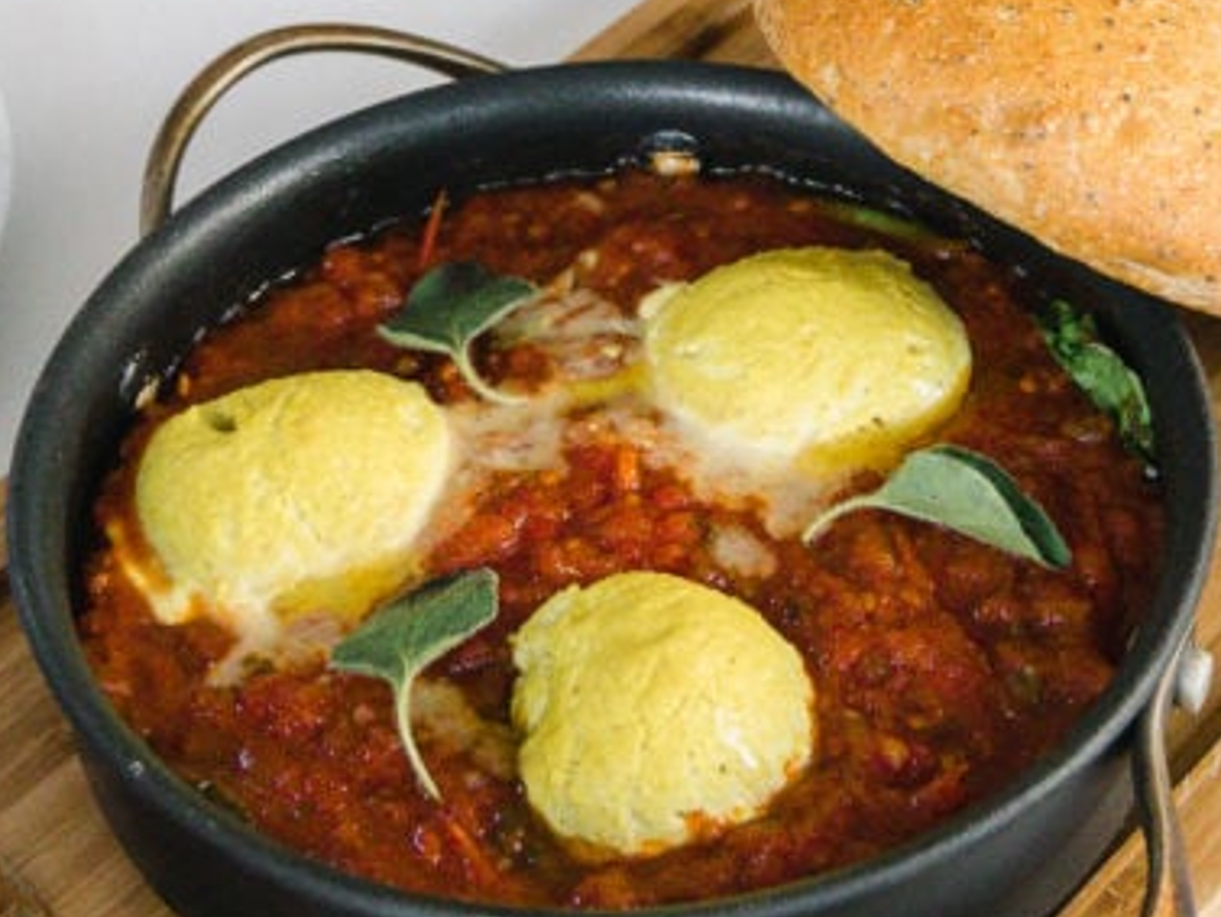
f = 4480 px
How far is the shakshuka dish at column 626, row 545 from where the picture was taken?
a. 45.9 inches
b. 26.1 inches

b

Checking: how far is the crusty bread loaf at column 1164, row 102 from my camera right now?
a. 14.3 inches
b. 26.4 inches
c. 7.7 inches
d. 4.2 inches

b

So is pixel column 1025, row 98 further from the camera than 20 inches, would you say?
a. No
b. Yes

b

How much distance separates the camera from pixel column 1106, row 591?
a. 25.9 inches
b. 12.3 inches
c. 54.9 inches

a

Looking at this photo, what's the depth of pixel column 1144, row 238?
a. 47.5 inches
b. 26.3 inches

b

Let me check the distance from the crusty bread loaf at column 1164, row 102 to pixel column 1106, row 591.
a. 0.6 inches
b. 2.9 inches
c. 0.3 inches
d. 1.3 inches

b

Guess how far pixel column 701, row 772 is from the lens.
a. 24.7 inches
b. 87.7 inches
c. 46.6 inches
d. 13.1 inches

a

